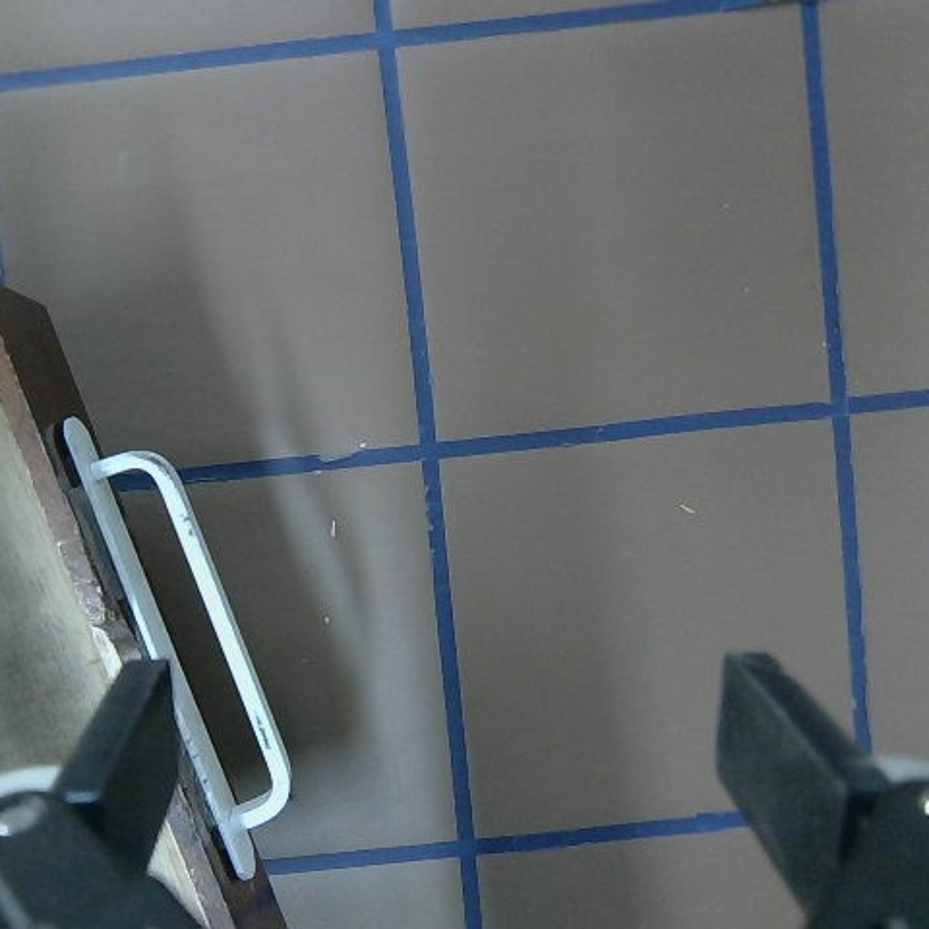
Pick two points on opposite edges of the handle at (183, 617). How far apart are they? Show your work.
Real size ≈ 17.2 cm
Edge pixels: (121, 453), (263, 824)
Size in the image = √((263 - 121)² + (824 - 453)²) = 397 px
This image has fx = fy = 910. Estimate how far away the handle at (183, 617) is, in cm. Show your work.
Distance = focal length · real size / size in the image = 910 · 17.2 / 397 = 39.4 cm
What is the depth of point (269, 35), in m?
0.503
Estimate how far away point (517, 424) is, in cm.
51.4
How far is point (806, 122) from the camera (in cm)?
50.2
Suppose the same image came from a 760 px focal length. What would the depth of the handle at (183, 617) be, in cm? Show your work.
Distance = focal length · real size / size in the image = 760 · 17.2 / 397 = 32.9 cm
